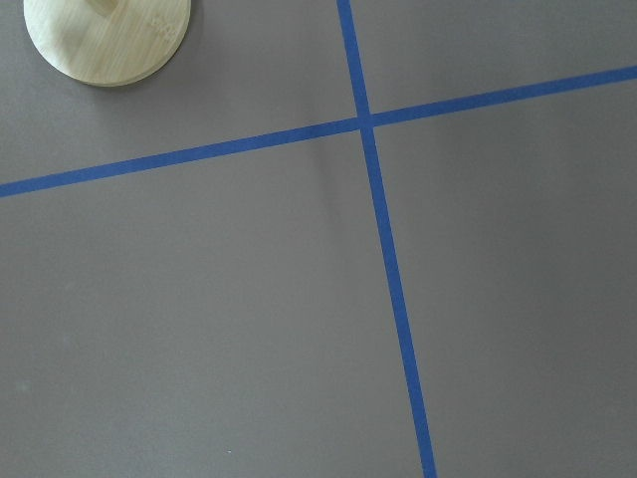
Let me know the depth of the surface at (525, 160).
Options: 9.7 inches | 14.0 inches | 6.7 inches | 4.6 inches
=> 14.0 inches
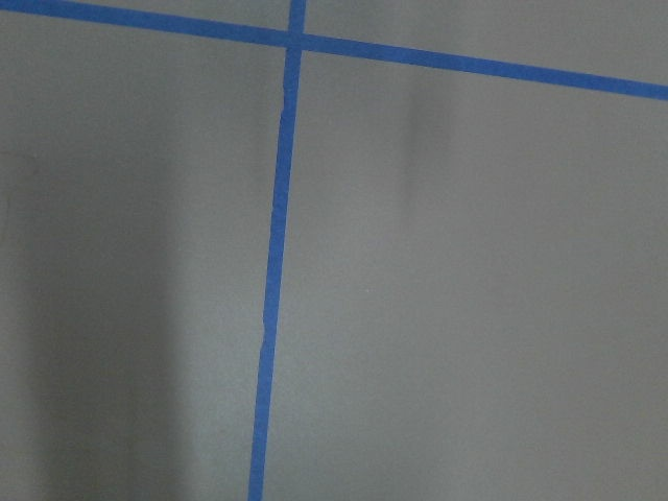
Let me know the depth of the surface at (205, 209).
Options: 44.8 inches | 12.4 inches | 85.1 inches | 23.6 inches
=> 12.4 inches
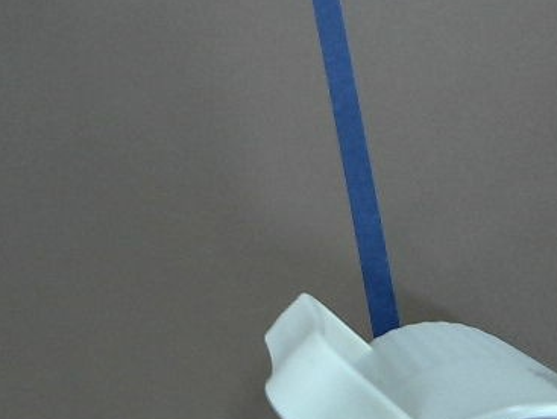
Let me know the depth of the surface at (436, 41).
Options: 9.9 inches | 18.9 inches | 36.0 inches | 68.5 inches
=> 9.9 inches
